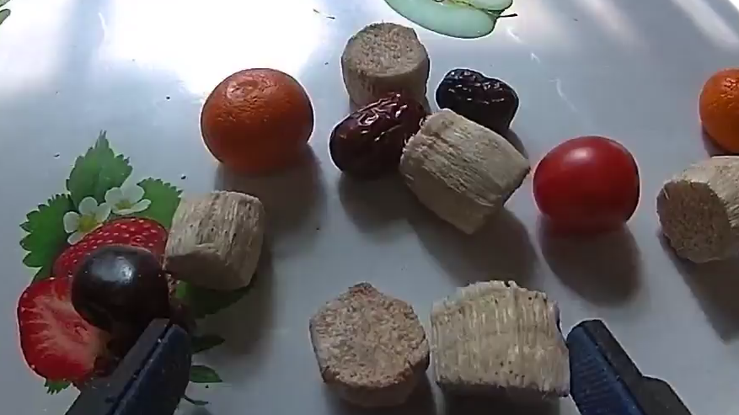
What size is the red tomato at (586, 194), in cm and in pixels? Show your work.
Real size ≈ 2.8 cm
Opposite edges: (586, 136), (586, 236)
Size in pixels = 236 − 136 = 100 px
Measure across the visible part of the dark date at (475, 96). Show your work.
Real size ≈ 2.6 cm
Opposite edges: (440, 81), (515, 113)
Size in pixels = √((515 − 440)² + (113 − 81)²) = 82 px
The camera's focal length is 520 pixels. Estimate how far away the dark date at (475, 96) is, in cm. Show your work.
Distance = focal length × real size ÷ size in pixels = 520 × 2.6 ÷ 82 = 16.5 cm
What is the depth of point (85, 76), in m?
0.175
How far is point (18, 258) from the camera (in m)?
0.131
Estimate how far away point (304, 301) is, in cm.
13.1
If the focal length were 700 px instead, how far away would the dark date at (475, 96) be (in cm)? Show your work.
Distance = focal length × real size ÷ size in pixels = 700 × 2.6 ÷ 82 = 22.2 cm
